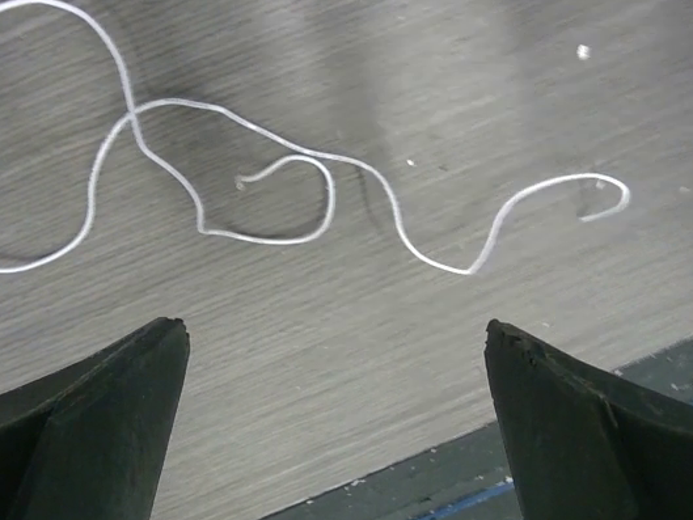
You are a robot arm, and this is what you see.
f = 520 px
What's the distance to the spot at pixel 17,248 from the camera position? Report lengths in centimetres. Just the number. 18.8
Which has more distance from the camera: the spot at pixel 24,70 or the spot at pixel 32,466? spot at pixel 24,70
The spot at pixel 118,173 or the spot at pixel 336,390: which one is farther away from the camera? spot at pixel 336,390
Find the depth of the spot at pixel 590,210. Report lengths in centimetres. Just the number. 24.1
